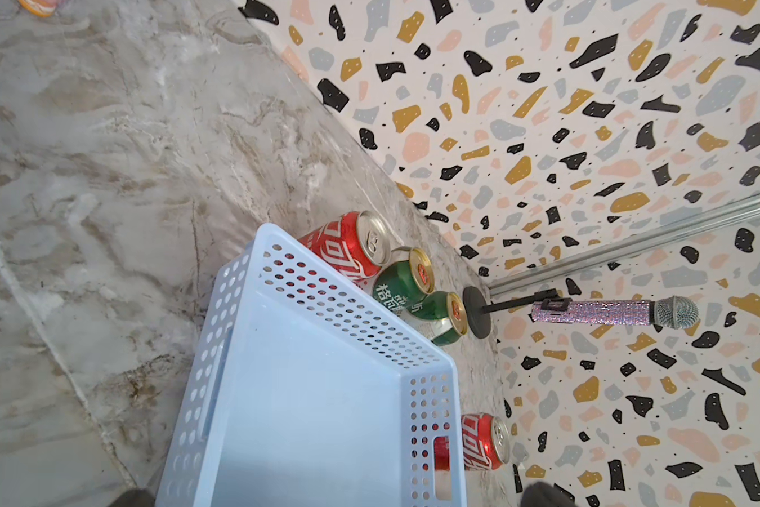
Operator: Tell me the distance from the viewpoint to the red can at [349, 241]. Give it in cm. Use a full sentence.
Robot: The distance between the lens and the red can at [349, 241] is 34.3 cm.
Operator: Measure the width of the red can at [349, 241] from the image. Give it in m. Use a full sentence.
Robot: A gripper closing on the red can at [349, 241] needs an opening of about 0.064 m.
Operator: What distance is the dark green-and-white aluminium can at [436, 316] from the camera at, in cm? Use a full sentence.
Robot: The dark green-and-white aluminium can at [436, 316] sits 45.0 cm from the camera.
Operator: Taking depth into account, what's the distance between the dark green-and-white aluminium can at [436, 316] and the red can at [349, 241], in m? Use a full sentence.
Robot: From the dark green-and-white aluminium can at [436, 316] to the red can at [349, 241] it is 0.166 m.
